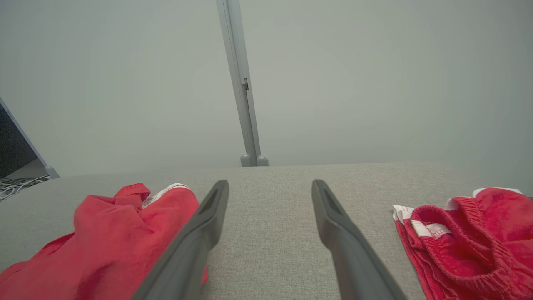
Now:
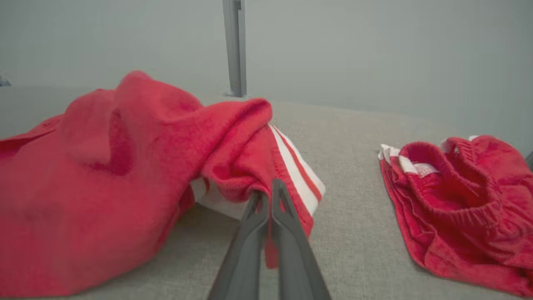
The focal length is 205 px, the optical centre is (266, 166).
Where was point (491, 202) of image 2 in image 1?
[498, 269]
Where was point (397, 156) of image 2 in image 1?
[409, 220]
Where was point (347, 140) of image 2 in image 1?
[361, 202]
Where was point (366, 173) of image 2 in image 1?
[384, 237]
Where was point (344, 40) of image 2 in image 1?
[341, 99]
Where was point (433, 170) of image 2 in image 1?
[445, 230]
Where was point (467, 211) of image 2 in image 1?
[479, 278]
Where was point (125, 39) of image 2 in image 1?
[153, 125]
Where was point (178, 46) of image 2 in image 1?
[198, 124]
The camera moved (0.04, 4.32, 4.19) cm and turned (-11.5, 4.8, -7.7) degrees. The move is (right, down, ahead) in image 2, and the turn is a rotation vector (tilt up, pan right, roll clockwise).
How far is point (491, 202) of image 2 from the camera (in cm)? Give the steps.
Same point in image 1: (498, 269)
Lens distortion: too large to triangulate
Estimated depth ≈ 13.5 cm
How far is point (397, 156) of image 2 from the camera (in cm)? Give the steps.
Same point in image 1: (409, 220)
Lens distortion: small
Without the rotation = (409, 220) rotated by (11.5, -4.8, 7.7) degrees = (375, 192)
Shift in y = 192 - 156 = 36 px
Pixels from centre = 192 - 166 = 26 px
Depth = (focal length * move down - pixels from centre * move ahead) / shift = (205 * 4.32 - 26 * 4.19) / 36 = (885.6 - 108.94) / 36 = 776.66 / 36 = 21.6 cm
